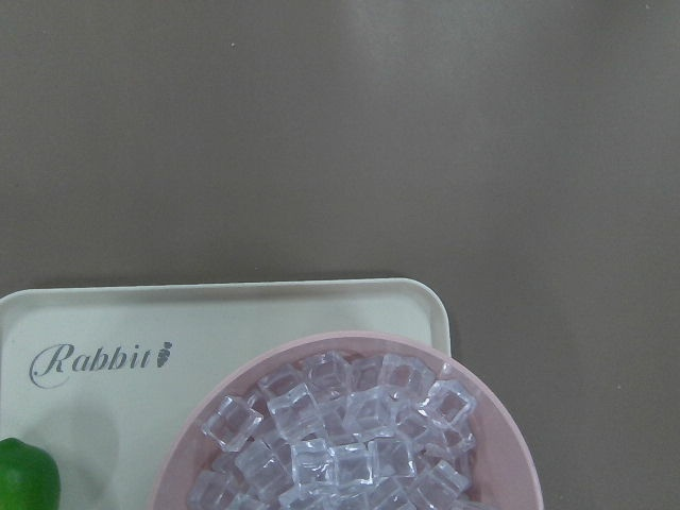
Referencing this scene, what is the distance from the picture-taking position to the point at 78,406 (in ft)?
1.04

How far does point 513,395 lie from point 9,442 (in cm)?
33.0

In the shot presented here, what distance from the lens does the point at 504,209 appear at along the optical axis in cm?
38.2

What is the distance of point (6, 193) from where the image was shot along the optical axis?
330 mm

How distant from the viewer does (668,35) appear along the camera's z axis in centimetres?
42.7

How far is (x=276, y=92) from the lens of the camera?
0.37 m

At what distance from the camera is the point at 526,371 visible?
369mm

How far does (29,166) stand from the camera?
0.33 metres

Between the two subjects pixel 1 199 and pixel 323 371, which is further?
pixel 1 199

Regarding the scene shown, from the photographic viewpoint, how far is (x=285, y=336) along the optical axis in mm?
345

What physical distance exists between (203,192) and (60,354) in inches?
5.56

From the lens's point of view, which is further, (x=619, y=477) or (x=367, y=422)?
(x=619, y=477)

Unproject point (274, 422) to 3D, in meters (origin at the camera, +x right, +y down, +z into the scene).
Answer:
(-0.037, 0.092, 0.277)

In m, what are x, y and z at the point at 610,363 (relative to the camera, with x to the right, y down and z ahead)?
(0.208, 0.082, 0.379)

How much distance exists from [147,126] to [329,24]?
15.8 centimetres

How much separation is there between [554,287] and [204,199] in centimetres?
27.0

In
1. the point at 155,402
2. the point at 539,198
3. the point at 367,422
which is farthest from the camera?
the point at 539,198

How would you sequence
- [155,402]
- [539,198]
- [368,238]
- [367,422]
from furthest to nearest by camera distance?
[539,198] → [368,238] → [155,402] → [367,422]

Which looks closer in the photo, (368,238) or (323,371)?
(323,371)

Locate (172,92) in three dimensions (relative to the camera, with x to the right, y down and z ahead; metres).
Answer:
(-0.121, -0.119, 0.355)

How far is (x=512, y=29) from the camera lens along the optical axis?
1.324ft

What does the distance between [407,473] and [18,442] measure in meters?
0.23

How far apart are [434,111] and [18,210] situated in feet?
1.00
